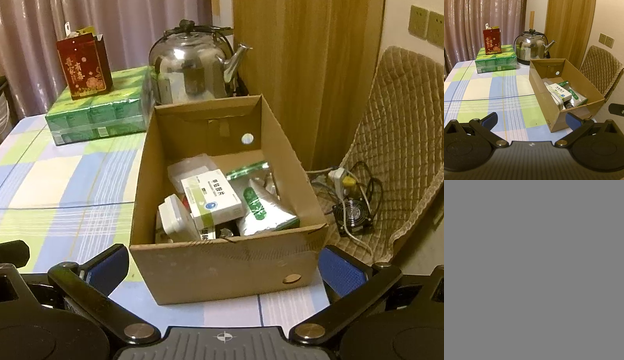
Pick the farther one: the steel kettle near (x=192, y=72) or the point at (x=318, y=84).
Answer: The point at (x=318, y=84).
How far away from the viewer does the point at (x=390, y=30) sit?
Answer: 73.6 centimeters.
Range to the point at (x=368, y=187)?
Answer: 88.0 centimeters.
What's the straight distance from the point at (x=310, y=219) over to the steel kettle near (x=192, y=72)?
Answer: 50.7 centimeters.
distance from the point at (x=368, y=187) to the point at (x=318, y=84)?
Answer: 38.3 centimeters.
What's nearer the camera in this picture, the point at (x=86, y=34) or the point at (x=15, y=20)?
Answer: The point at (x=86, y=34).
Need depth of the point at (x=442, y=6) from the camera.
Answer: 48.1 centimeters.
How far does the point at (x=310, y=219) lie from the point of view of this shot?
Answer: 34.6 centimeters.
